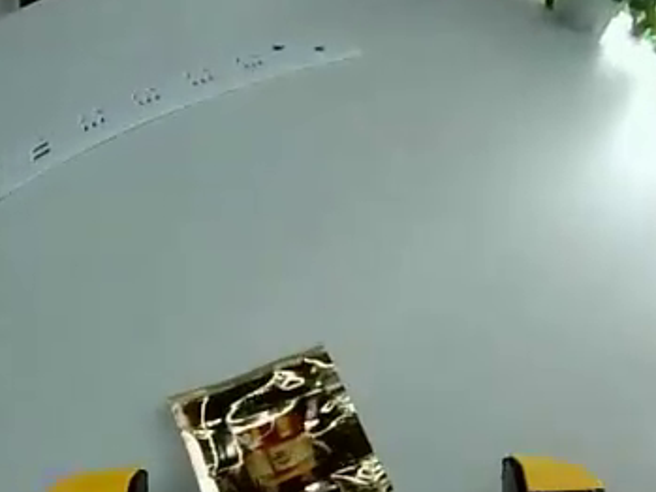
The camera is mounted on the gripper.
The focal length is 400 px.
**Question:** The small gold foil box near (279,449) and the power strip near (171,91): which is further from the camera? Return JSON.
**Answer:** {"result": "power strip"}

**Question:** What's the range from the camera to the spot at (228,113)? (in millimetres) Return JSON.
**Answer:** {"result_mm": 242}

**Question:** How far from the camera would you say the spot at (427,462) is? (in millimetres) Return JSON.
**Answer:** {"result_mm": 127}

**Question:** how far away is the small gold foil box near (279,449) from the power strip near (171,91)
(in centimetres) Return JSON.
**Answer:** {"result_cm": 24.7}

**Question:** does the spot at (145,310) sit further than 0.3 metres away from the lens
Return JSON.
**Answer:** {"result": false}

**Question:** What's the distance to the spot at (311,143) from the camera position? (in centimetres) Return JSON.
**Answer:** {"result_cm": 22.8}

